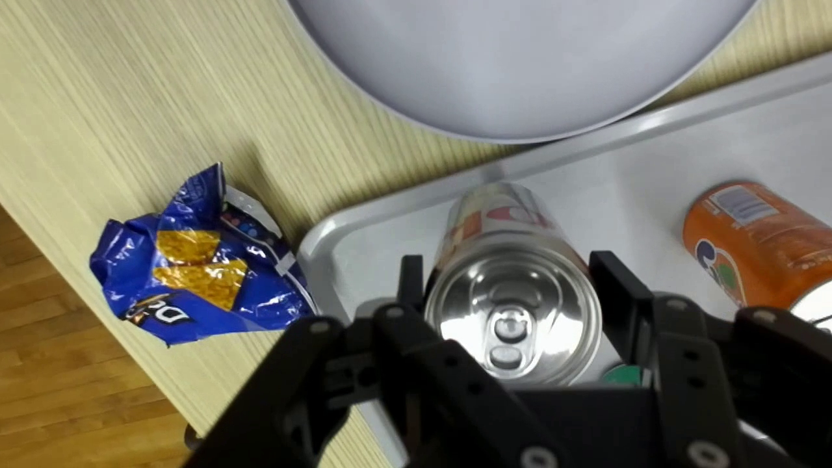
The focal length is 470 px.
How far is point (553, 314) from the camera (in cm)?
14.9
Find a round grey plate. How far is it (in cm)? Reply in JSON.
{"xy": [520, 65], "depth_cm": 26.5}
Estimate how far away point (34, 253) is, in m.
1.253
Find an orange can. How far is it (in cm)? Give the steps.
Position in the image: (760, 240)
Endpoints: (728, 295), (787, 200)
Size in pixels = sqrt((787 - 728)^2 + (295 - 200)^2) = 112 px
True size: about 5.9 cm
Distance = focal length * true size / size in pixels = 470 * 5.9 / 112 = 24.8 cm
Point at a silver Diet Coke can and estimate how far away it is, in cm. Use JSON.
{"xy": [513, 325], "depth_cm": 14.9}
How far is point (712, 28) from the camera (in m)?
0.243
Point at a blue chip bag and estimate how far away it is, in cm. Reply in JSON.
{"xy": [201, 267], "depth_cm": 27.4}
